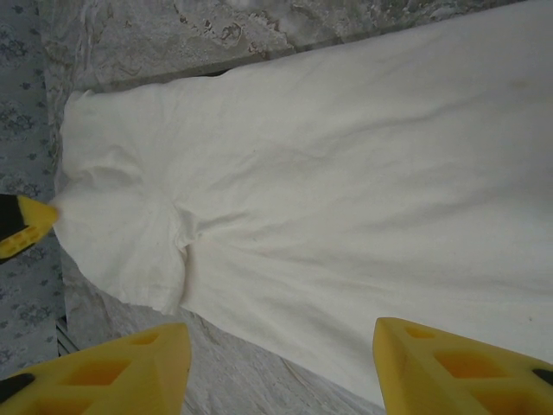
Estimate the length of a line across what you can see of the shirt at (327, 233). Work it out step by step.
Physical size: about 21.6 cm
Edges: (291, 56), (360, 395)
Size in pixels = sqrt((360 - 291)^2 + (395 - 56)^2) = 346 px
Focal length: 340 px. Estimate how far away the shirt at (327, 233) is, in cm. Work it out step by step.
Depth = focal length * physical size / size in pixels = 340 * 21.6 / 346 = 21.2 cm
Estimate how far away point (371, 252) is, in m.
0.193
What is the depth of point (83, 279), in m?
0.512
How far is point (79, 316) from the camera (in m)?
0.549
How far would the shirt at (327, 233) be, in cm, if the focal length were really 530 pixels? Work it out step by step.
Depth = focal length * physical size / size in pixels = 530 * 21.6 / 346 = 33.1 cm
